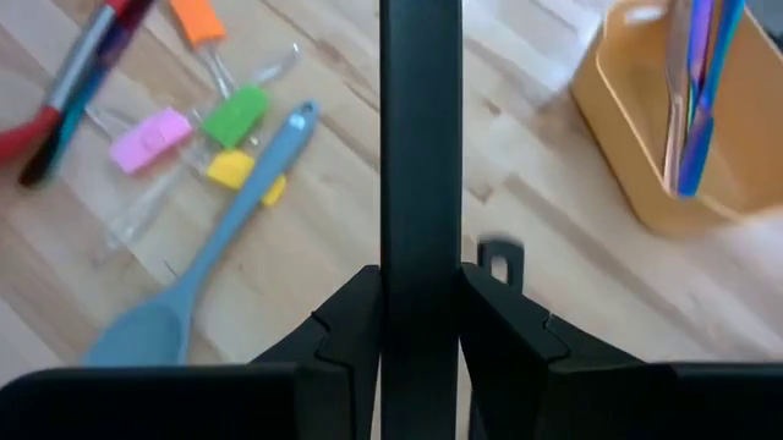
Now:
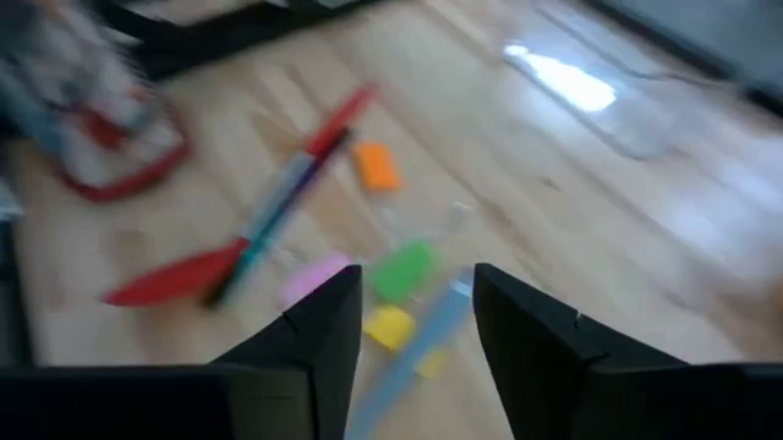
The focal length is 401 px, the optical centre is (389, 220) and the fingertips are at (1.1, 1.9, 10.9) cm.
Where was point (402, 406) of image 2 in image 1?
[249, 233]
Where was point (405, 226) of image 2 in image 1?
[236, 74]
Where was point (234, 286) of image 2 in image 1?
[55, 159]
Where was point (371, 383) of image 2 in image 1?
[218, 221]
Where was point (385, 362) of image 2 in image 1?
[229, 199]
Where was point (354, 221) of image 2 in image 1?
[180, 76]
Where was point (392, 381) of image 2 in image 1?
[237, 215]
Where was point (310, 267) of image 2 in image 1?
[138, 127]
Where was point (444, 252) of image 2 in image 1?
[279, 93]
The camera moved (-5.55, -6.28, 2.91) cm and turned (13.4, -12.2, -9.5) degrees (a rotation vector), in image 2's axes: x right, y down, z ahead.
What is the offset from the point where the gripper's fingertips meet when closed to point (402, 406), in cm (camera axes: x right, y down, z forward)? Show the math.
Match in image 1: (249, 233)
Lens distortion: small
With the camera's turn undone = (249, 233) rotated by (-13.4, 12.2, 9.5) degrees = (329, 310)
Shift in y = 310 - 406 = -96 px
Pixels from centre = 310 - 220 = 90 px
Depth = (focal length * move down - pixels from centre * move ahead) / shift = (401 * (-6.28) - 90 * 2.91) / (-96) = (-2518.28 - 261.9) / (-96) = -2780.18 / (-96) = 29.0 cm
Right of the camera: about 1.0 cm
Down from the camera: about 13.6 cm
From the fingertips = (right, down, depth) - fingertips = (1.0, 13.6, 29.0) - (1.1, 1.9, 10.9) = (-0.1, 11.7, 18.1) cm
Would closing now pinch that exact spot? no
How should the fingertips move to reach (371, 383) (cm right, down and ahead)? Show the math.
Match in image 1: (218, 221)
Lens distortion: small
With the camera's turn undone = (218, 221) rotated by (-13.4, 12.2, 9.5) degrees = (304, 293)
Shift in y = 293 - 383 = -90 px
Pixels from centre = 293 - 220 = 73 px
Depth = (focal length * move down - pixels from centre * move ahead) / shift = (401 * (-6.28) - 73 * 2.91) / (-90) = (-2518.28 - 212.43) / (-90) = -2730.71 / (-90) = 30.3 cm
Right of the camera = (x - centre x) * depth / focal length = (371 - 389) * 30.3 / 401 = -1.4 cm
Down from the camera = (y - centre y) * depth / focal length = (383 - 220) * 30.3 / 401 = 12.3 cm
From the fingertips = (right, down, depth) - fingertips = (-1.4, 12.3, 30.3) - (1.1, 1.9, 10.9) = (-2.5, 10.4, 19.4) cm
Would closing now pinch that exact spot? no
